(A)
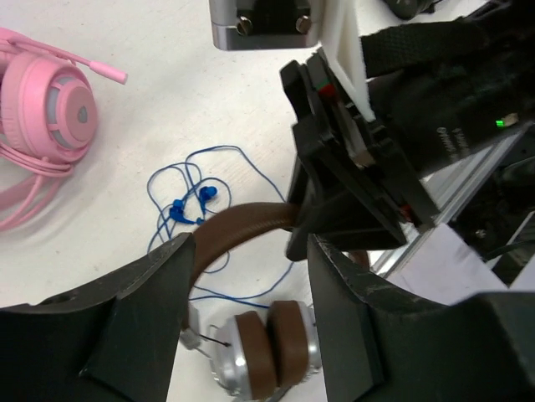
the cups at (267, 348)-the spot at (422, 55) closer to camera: The spot at (422, 55)
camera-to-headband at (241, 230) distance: 8 inches
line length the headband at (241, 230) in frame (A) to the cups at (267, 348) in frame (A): 6 inches
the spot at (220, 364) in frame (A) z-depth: 12 inches
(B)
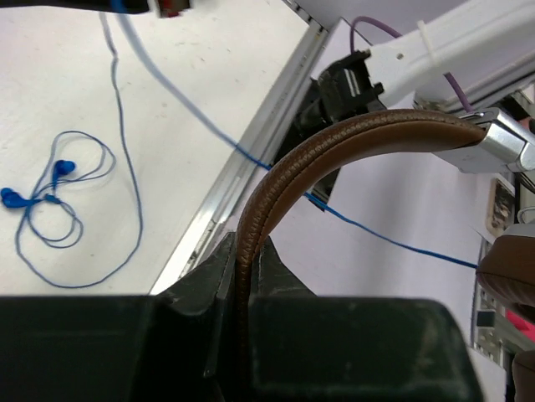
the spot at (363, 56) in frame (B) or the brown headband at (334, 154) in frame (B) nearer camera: The brown headband at (334, 154) in frame (B)
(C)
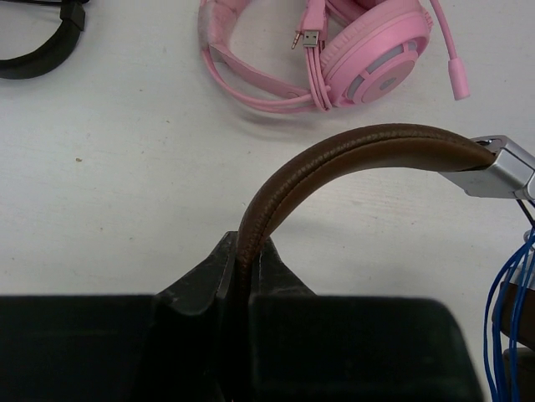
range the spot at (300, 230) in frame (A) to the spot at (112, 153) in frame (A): 11 inches
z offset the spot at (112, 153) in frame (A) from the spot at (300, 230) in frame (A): 7 inches
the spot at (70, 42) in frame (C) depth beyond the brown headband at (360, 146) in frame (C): 9 inches
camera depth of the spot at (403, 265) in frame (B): 22 inches
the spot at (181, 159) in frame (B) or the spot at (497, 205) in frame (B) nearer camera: The spot at (181, 159) in frame (B)
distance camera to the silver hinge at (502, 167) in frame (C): 5 inches
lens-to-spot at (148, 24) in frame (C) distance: 14 inches
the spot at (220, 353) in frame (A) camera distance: 12 inches
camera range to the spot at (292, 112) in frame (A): 16 inches
